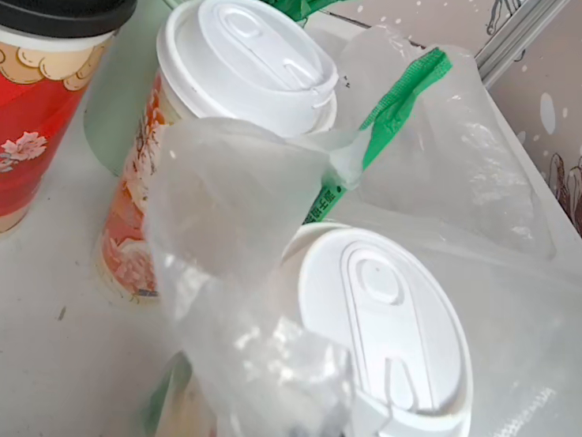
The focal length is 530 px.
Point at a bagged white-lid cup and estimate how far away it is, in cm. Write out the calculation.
Position in the image: (242, 65)
Edges: (156, 41), (336, 82)
Span in pixels = sqrt((336 - 156)^2 + (82 - 41)^2) = 185 px
Real span ≈ 8.3 cm
Distance from the camera = focal length * real span / span in pixels = 530 * 8.3 / 185 = 23.8 cm
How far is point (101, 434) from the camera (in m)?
0.28
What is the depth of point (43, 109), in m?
0.24
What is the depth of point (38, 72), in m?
0.22
